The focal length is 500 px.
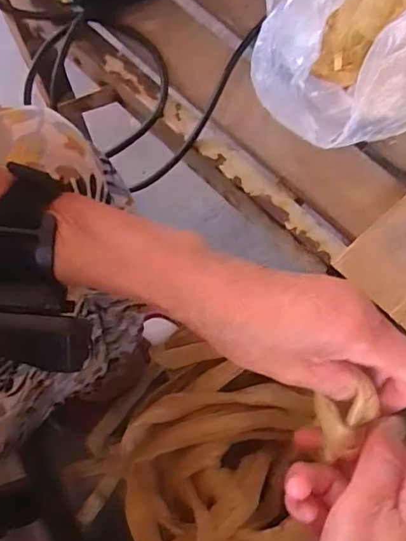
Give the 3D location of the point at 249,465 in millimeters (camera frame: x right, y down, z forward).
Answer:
(40, 165, 413)

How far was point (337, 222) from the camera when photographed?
349mm

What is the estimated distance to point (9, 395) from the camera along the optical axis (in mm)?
311

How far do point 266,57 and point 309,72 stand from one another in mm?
37

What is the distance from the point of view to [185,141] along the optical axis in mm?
378

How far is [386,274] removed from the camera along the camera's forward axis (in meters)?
0.319

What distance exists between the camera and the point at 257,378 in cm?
41.5

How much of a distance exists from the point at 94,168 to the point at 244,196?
117 millimetres

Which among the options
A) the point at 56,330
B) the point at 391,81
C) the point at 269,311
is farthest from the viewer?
the point at 391,81

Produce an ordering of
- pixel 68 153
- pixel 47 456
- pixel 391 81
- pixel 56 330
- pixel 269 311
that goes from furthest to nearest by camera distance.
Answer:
pixel 47 456 → pixel 391 81 → pixel 68 153 → pixel 56 330 → pixel 269 311

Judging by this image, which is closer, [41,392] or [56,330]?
[56,330]

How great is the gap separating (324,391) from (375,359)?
0.120ft

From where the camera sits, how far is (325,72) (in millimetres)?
377

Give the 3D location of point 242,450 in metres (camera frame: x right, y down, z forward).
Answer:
(0.035, 0.156, 0.424)

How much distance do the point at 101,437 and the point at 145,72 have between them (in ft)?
1.369

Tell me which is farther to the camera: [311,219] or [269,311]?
[311,219]

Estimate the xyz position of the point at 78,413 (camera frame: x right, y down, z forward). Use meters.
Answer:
(-0.161, 0.188, 0.656)

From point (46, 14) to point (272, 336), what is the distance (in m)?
0.335

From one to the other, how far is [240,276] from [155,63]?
0.233 meters

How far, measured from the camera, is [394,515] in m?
0.209

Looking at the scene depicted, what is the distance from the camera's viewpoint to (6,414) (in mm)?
314

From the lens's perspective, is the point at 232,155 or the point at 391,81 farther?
the point at 232,155

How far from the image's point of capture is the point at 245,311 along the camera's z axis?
0.756 feet
